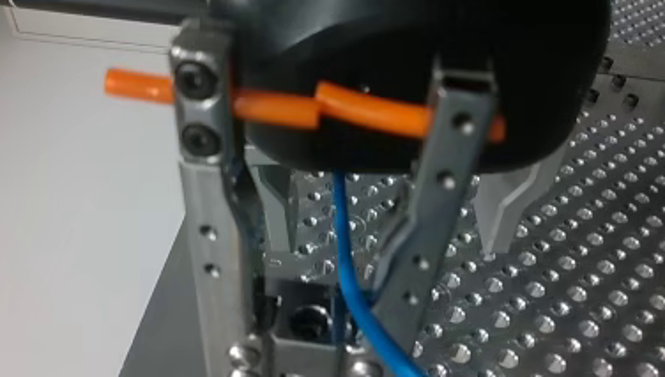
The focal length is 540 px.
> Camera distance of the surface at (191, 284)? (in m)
It's 0.239 metres away.
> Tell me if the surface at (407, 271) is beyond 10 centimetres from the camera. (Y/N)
N
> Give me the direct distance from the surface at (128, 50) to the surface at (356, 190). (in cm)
I'd say 169.4 centimetres.
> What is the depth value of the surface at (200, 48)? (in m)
The surface at (200, 48) sits about 0.053 metres away.
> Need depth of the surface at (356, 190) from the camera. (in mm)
Estimated at 297 millimetres.
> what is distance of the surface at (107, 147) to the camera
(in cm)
138.5 centimetres from the camera.
